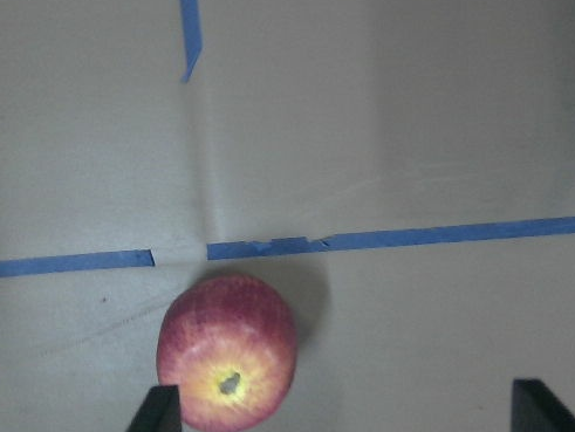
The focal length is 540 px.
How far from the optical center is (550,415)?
0.404ft

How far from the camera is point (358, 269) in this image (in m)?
0.319

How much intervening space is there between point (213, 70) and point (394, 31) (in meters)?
0.102

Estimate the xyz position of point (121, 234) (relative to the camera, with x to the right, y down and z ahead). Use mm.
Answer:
(-97, 11, 321)

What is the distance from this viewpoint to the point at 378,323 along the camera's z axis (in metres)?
0.324

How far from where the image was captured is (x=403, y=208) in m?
0.312

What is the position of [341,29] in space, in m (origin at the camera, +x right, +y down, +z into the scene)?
(0.030, -0.103, 0.296)

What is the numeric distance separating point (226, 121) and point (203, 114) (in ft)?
0.045

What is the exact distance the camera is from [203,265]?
1.059 ft

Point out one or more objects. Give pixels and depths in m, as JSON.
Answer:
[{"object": "red apple", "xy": [228, 352], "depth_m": 0.277}]

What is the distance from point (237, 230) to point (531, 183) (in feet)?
0.560

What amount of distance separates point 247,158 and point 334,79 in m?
0.066

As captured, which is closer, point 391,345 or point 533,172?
point 533,172

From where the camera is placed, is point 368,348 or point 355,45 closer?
point 355,45

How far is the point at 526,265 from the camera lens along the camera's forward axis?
315 millimetres

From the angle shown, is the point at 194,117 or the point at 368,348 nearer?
the point at 194,117

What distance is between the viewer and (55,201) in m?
0.319

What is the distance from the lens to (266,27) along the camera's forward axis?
0.297 m
